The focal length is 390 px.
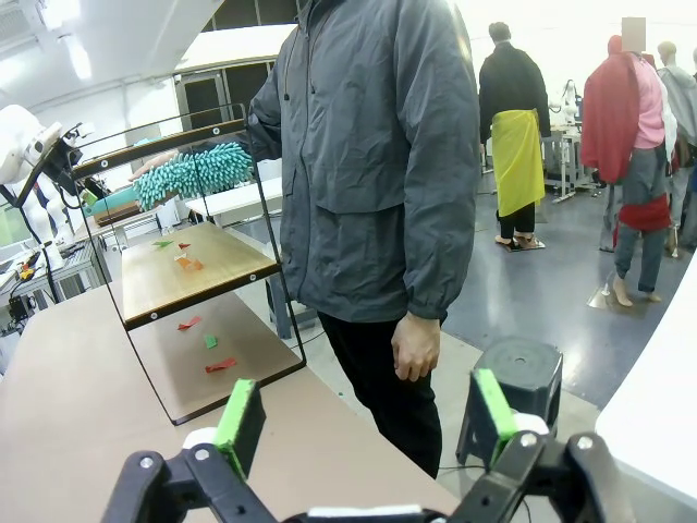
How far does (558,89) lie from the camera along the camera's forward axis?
4.224 metres

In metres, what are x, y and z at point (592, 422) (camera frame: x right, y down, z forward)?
(0.950, 0.592, 1.239)

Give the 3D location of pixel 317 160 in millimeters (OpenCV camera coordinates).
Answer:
(-52, -180, 627)

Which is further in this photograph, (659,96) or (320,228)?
(659,96)

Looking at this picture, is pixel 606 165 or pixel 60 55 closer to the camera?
pixel 606 165

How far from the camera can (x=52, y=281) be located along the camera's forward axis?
1.852 m

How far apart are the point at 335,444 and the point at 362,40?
559mm

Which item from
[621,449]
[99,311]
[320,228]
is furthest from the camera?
[99,311]

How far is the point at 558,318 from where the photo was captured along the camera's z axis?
1953 mm

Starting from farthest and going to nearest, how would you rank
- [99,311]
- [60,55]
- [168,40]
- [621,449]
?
[168,40], [60,55], [99,311], [621,449]

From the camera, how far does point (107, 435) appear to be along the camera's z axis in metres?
0.443

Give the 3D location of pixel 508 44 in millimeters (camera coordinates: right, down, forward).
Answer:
(1186, -1685, 2418)

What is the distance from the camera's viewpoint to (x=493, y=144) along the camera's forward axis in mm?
2713

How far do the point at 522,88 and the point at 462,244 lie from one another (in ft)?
8.410

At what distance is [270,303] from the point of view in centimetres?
242.1

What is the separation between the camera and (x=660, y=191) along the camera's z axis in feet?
5.158

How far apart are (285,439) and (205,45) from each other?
245.50 inches

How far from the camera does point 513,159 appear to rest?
2.631 metres

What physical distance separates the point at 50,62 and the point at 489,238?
4917 millimetres

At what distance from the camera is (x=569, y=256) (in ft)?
8.683

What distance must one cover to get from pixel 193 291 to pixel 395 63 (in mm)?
422

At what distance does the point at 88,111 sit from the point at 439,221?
20.812 ft

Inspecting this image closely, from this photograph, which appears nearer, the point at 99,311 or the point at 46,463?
the point at 46,463
